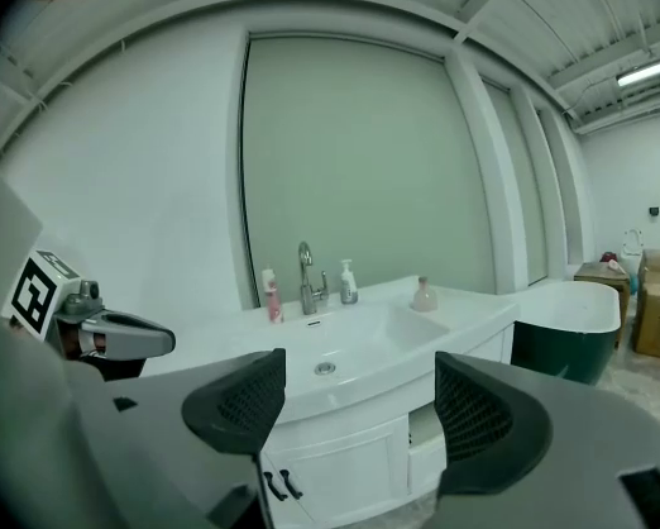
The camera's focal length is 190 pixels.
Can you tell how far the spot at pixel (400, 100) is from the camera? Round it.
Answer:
37 inches
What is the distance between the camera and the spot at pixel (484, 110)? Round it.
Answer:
35 inches
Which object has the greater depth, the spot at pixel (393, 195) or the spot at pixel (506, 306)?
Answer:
the spot at pixel (393, 195)
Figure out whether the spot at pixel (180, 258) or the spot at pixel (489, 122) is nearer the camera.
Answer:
the spot at pixel (180, 258)
